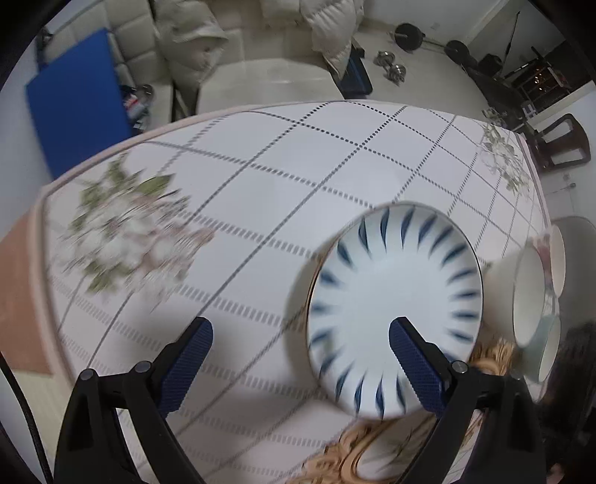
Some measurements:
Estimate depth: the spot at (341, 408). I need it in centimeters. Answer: ~17.7 centimeters
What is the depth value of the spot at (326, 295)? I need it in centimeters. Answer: ~17.9 centimeters
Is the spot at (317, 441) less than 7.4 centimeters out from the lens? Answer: no
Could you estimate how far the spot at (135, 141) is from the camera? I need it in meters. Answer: ~0.171 meters
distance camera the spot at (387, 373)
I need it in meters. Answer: ~0.184 meters
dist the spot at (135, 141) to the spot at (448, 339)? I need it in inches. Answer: ~15.5 inches
